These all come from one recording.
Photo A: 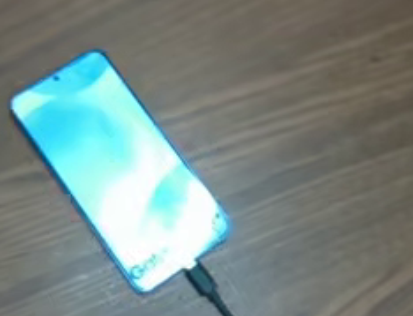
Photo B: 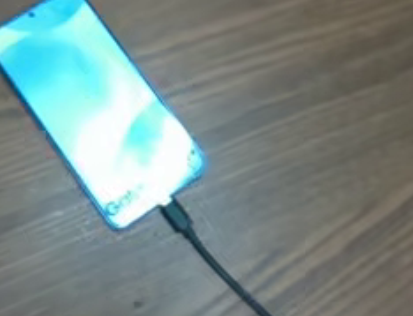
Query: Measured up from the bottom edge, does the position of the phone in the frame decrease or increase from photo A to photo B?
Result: increase
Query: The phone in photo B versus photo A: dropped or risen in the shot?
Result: risen
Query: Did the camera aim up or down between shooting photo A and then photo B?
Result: down
